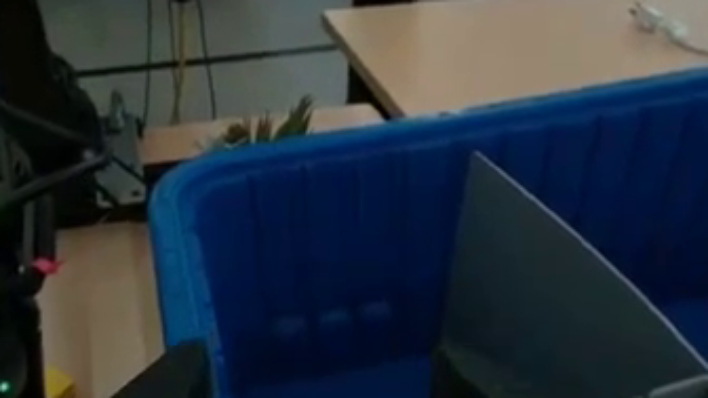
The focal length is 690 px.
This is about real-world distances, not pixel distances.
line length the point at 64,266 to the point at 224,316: 24.9 cm
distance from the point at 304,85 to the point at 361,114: 176.2 cm
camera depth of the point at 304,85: 260.6 cm
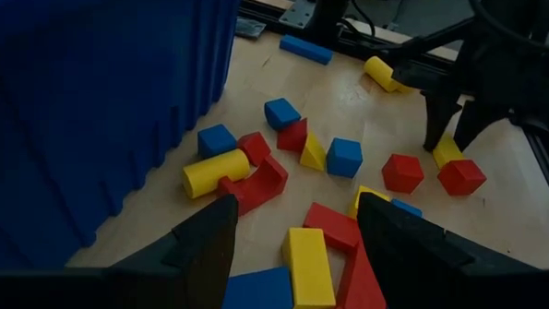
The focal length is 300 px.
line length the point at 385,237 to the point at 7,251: 19.1 cm
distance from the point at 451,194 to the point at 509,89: 12.6 cm
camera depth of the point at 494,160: 41.1 cm
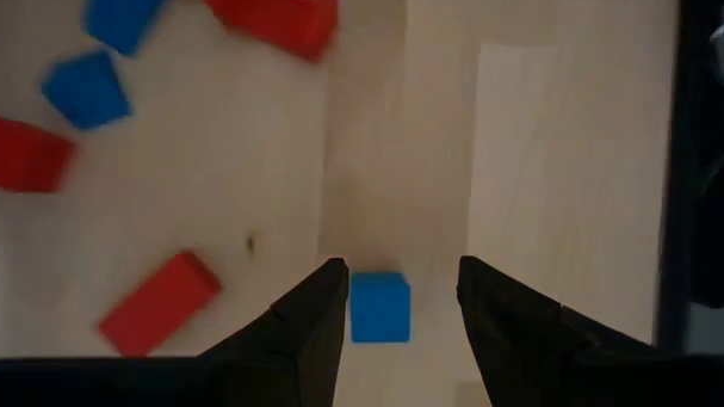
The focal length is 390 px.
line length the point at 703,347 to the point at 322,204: 24.9 cm
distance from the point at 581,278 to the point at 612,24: 15.1 cm
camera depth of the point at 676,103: 22.4 cm
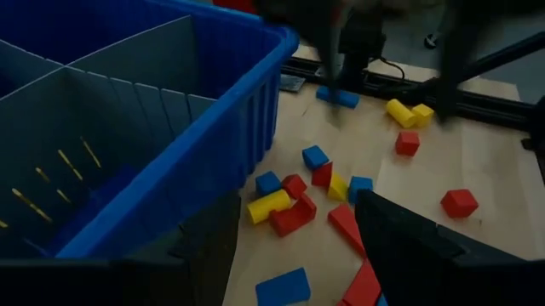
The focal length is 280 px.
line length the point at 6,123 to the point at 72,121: 7.5 cm
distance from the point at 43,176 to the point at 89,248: 26.7 cm
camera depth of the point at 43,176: 35.6 cm
